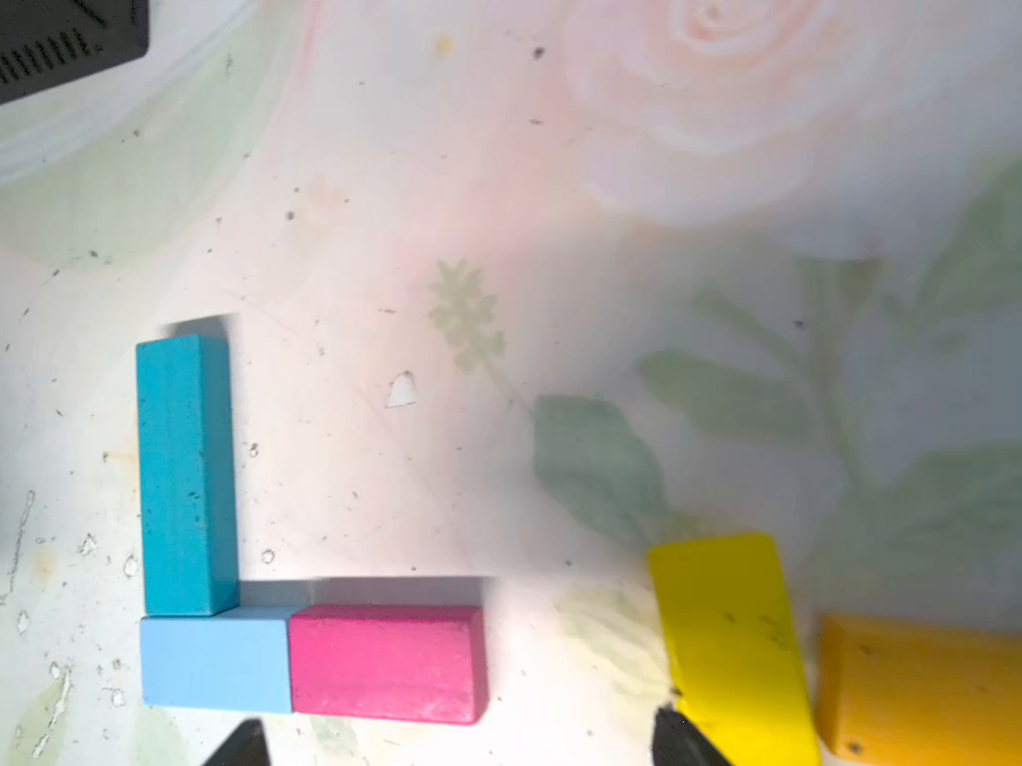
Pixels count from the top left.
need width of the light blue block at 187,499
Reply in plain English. 32 mm wide.
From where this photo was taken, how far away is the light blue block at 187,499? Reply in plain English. It's about 179 mm away.
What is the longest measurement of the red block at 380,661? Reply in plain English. Looks like 61 mm.
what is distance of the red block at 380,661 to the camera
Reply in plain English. 156 mm from the camera.
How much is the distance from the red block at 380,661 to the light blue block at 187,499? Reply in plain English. They're about 83 mm apart.
